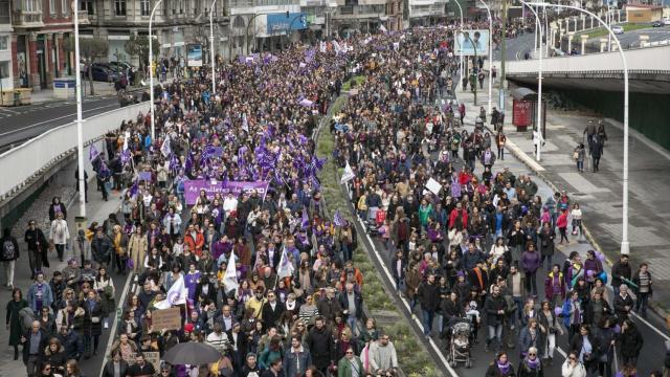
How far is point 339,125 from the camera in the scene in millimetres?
50562

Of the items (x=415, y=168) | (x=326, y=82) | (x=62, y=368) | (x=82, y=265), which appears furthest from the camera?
(x=326, y=82)

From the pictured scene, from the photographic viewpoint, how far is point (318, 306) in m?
21.4

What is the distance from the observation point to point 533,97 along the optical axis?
57.0 meters

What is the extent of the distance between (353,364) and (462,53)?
60542 mm

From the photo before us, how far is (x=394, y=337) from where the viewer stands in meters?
23.8

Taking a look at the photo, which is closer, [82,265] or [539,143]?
[82,265]

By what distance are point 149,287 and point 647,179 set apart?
26.5 m

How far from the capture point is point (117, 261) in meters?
28.3

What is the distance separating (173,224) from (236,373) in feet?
33.0

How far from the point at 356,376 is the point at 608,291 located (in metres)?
10.2

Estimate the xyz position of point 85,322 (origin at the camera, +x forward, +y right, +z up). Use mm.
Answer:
(21625, -3909, -2090)

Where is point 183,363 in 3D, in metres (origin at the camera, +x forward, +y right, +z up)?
(17.89, -1.96, -2.27)

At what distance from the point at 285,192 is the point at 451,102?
33.8 meters

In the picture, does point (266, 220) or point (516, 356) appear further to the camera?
point (266, 220)

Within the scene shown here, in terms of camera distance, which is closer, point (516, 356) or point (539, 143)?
point (516, 356)

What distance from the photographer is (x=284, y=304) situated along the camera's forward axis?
21.8 metres

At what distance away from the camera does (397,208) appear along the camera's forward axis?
31.0 m

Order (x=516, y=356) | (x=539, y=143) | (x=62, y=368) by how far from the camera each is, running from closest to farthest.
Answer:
(x=62, y=368) → (x=516, y=356) → (x=539, y=143)

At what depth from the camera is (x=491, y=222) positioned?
103 ft

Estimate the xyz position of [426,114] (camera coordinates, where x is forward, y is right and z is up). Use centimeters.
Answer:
(5428, 360, 290)

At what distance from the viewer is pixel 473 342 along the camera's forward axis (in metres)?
23.7

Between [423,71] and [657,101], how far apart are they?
24.2 m
